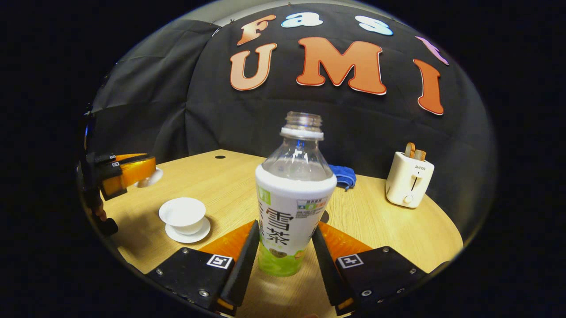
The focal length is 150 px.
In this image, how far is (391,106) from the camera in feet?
1.269

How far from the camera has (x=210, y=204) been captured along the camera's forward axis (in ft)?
1.042

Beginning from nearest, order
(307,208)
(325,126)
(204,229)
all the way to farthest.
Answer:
(307,208) < (204,229) < (325,126)

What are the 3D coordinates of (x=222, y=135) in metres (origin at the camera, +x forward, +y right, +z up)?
(0.797, -0.378, 0.190)

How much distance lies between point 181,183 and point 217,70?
78.5cm

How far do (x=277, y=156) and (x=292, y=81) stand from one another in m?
0.582

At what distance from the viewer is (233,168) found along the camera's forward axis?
571 millimetres

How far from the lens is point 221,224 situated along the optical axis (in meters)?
0.252

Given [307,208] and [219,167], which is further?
[219,167]

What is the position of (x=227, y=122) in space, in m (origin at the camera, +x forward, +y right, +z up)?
(0.743, -0.323, 0.265)

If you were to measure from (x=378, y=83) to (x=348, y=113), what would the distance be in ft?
0.678

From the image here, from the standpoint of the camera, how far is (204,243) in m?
0.186

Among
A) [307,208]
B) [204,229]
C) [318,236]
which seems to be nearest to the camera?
[307,208]

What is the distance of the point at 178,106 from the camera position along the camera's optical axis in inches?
28.95

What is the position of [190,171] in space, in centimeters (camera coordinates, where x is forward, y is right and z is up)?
(51.7, -40.5, -4.3)

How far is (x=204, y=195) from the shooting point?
35.0 cm

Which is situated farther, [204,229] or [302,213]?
[204,229]

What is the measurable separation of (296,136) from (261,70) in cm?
69.2

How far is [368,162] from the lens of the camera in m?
0.525

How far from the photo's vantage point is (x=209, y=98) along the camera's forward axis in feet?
2.415

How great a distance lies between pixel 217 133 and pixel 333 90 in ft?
2.318

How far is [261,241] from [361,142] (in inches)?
21.19

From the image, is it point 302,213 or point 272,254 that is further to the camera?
point 272,254
